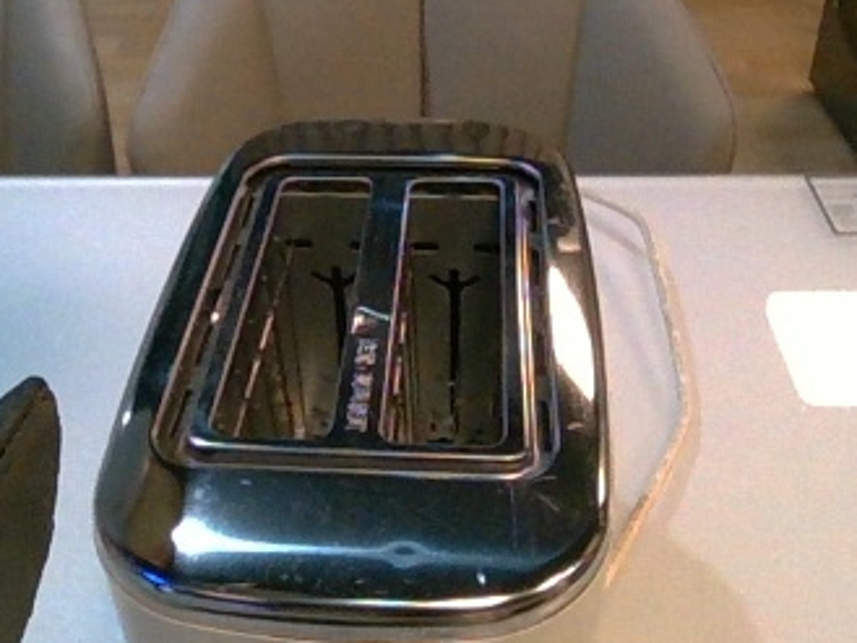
**From the wrist camera view, is the toaster @ column 376, row 441 on the gripper's left side? Answer in JSON.**
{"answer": true}

**How far forward until the jaws are level with the toaster @ column 376, row 441 in mm? Answer in JSON.**
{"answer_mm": 153}

**Find the gripper-frame vertical offset from the pointing axis to the toaster @ column 376, row 441. (in mm) Answer in JSON. Count down as positive.**
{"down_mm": 149}

